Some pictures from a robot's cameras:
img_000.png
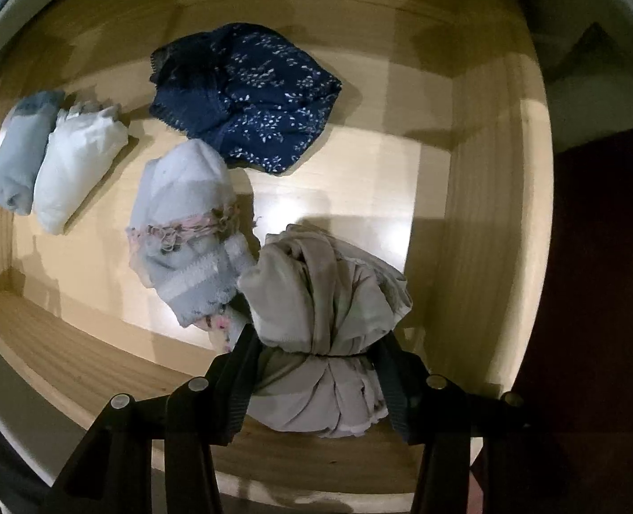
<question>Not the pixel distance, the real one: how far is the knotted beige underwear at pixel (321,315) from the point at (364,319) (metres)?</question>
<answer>In the real scene, the knotted beige underwear at pixel (321,315) and the point at (364,319) are separated by 0.018 metres, point to point.</answer>
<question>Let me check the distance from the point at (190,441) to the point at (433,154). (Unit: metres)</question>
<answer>Taking depth into account, the point at (190,441) and the point at (433,154) are 0.178 metres apart.</answer>
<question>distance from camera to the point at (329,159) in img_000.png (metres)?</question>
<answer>Looking through the camera, the point at (329,159) in img_000.png is about 0.153 metres away.</answer>
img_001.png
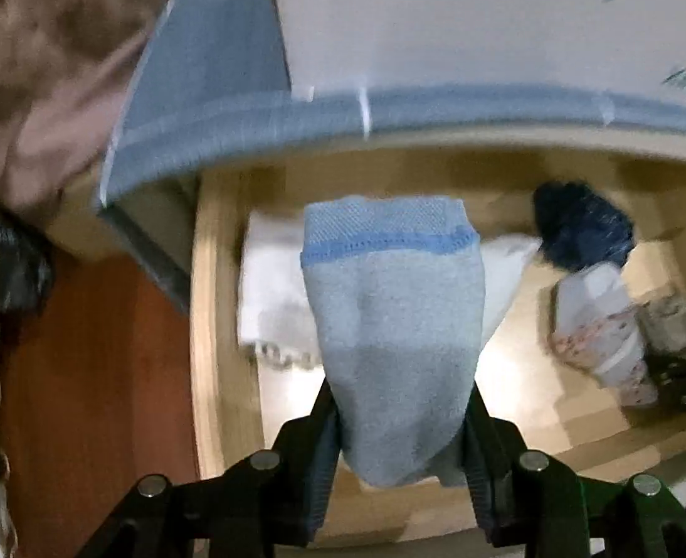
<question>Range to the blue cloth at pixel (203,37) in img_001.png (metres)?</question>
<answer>The estimated depth of the blue cloth at pixel (203,37) in img_001.png from the camera is 0.187 metres.</answer>
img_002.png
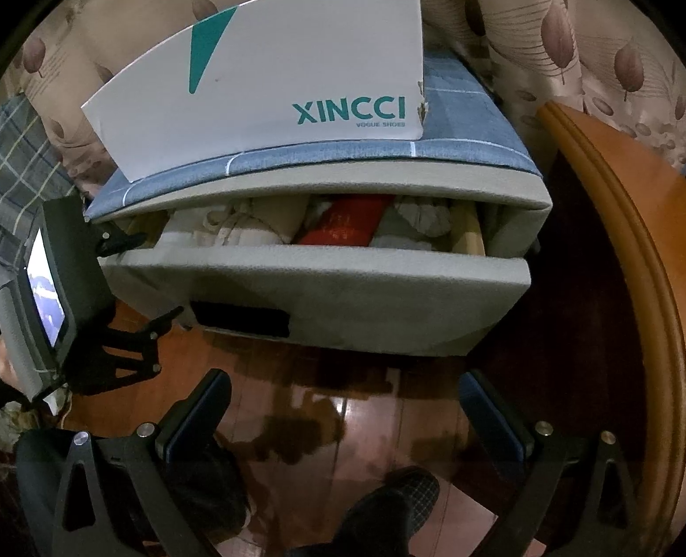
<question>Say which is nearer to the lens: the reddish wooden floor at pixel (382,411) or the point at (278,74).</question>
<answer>Looking at the reddish wooden floor at pixel (382,411) and the point at (278,74), what sits nearer the lens is the point at (278,74).</answer>
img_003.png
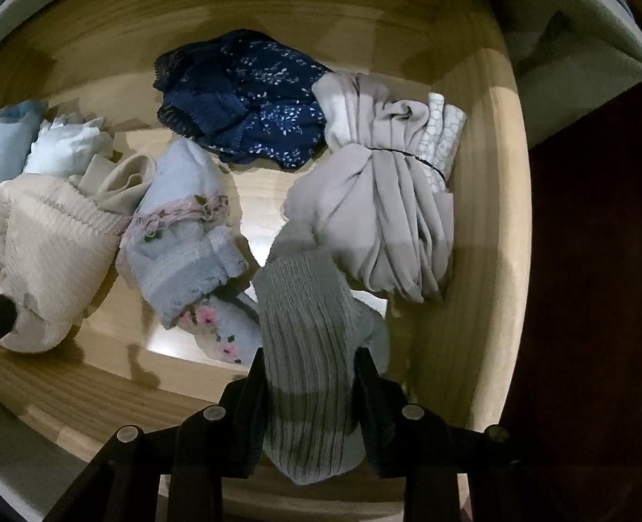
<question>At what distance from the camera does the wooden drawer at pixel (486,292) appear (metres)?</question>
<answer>The wooden drawer at pixel (486,292) lies at roughly 0.086 metres from the camera.</answer>
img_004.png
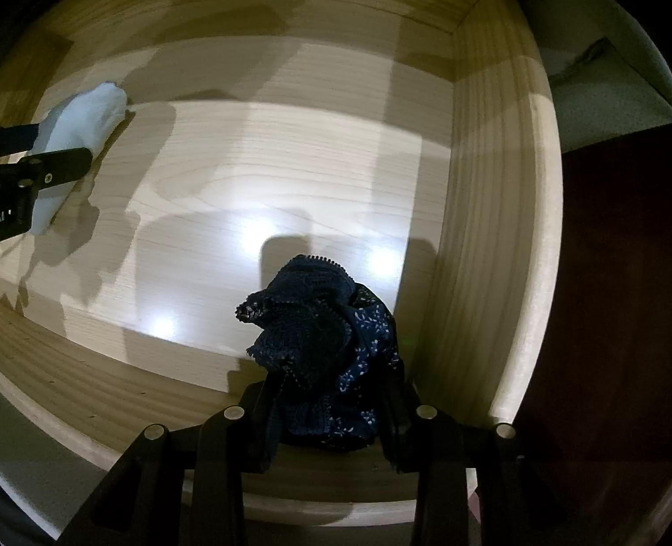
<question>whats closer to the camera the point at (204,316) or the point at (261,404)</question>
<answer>Depth-wise, of the point at (204,316) and the point at (261,404), the nearer is the point at (261,404).</answer>
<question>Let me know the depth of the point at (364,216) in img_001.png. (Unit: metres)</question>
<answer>Relative to the camera, the point at (364,216) in img_001.png sits at a depth of 0.089 metres.</answer>
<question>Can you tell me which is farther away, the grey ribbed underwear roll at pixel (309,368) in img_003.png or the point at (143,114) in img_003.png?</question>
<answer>Measured from the camera, the farther of the grey ribbed underwear roll at pixel (309,368) in img_003.png and the point at (143,114) in img_003.png is the point at (143,114) in img_003.png.</answer>
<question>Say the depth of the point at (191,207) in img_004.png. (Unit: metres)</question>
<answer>The distance between the lens and the point at (191,207) in img_004.png is 0.123 metres.</answer>
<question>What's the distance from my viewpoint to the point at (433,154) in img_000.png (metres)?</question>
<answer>The depth of the point at (433,154) in img_000.png is 0.150 metres.</answer>
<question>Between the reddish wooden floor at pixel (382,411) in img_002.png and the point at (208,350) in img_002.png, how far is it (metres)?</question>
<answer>The distance separating the point at (208,350) in img_002.png and the reddish wooden floor at pixel (382,411) in img_002.png is roughly 0.435 metres.</answer>
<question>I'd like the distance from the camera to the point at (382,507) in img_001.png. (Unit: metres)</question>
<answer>The range from the camera to the point at (382,507) in img_001.png is 0.189 metres.</answer>
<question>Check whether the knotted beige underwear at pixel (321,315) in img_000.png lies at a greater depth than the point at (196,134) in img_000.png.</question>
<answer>no</answer>
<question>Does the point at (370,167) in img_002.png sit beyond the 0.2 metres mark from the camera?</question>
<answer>no</answer>
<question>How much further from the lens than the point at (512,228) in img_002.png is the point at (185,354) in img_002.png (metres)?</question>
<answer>The point at (185,354) in img_002.png is more remote from the camera than the point at (512,228) in img_002.png by 0.447 metres.</answer>
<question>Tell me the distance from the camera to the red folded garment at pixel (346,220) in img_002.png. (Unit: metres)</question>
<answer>The red folded garment at pixel (346,220) in img_002.png sits 0.227 metres from the camera.</answer>
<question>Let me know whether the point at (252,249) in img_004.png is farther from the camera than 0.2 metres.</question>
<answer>no</answer>
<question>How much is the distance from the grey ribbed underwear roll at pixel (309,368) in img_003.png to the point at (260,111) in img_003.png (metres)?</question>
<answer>The Euclidean distance from the grey ribbed underwear roll at pixel (309,368) in img_003.png to the point at (260,111) in img_003.png measures 0.114 metres.</answer>
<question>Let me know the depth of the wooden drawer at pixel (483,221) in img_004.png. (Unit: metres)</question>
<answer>From the lens, the wooden drawer at pixel (483,221) in img_004.png is about 0.108 metres away.</answer>
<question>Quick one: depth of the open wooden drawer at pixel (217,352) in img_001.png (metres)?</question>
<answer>The distance between the lens and the open wooden drawer at pixel (217,352) in img_001.png is 0.202 metres.</answer>
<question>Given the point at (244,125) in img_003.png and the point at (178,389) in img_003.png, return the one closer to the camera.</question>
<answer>The nearer to the camera, of the point at (244,125) in img_003.png and the point at (178,389) in img_003.png, is the point at (244,125) in img_003.png.</answer>
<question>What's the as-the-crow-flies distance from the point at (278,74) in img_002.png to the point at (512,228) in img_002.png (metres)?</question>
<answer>Measured in 3D, the distance from the point at (278,74) in img_002.png to the point at (512,228) in img_002.png is 0.172 metres.</answer>
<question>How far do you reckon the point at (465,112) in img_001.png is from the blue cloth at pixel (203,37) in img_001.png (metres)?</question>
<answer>The point at (465,112) in img_001.png and the blue cloth at pixel (203,37) in img_001.png are 0.159 metres apart.</answer>
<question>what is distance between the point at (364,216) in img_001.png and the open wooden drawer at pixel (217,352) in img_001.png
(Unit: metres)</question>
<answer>Straight-line distance, the point at (364,216) in img_001.png to the open wooden drawer at pixel (217,352) in img_001.png: 0.145 metres.</answer>
